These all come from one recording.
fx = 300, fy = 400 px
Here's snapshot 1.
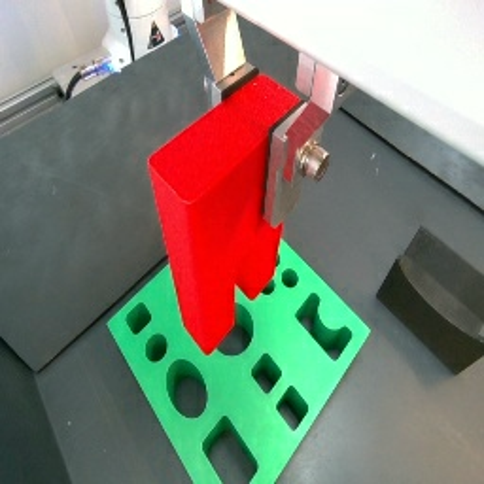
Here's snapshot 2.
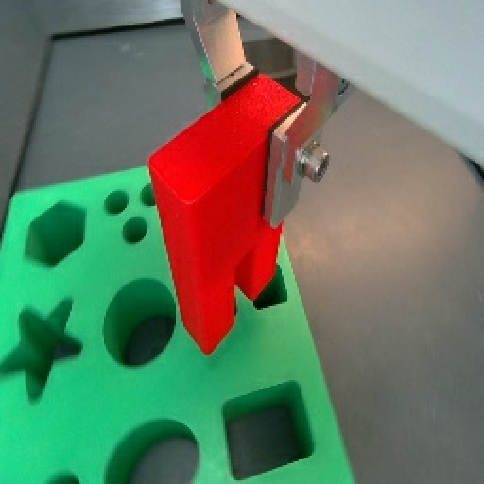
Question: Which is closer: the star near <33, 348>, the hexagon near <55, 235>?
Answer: Pretty sure it's the star.

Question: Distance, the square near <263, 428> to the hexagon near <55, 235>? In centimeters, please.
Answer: Best guess: 22.5cm.

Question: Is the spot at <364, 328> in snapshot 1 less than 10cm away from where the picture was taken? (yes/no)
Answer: no

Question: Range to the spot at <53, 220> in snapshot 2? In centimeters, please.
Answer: That's 26.6cm.

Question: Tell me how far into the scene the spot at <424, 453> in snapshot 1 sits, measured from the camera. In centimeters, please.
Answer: 33.7cm, roughly.

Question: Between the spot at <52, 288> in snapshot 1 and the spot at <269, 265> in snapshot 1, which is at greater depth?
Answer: That would be the spot at <52, 288> in snapshot 1.

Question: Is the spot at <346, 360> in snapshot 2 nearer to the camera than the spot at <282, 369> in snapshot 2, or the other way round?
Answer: The spot at <282, 369> in snapshot 2 is closest.

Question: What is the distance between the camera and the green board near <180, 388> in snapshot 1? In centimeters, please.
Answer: I'd say 37.2cm.

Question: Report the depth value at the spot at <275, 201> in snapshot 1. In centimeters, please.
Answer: 14.0cm from the camera.

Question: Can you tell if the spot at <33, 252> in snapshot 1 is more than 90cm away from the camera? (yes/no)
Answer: no

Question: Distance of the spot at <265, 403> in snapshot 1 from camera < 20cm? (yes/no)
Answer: no

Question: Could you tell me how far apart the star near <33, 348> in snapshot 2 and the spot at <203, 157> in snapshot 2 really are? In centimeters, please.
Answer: About 19.2cm, straight-line.

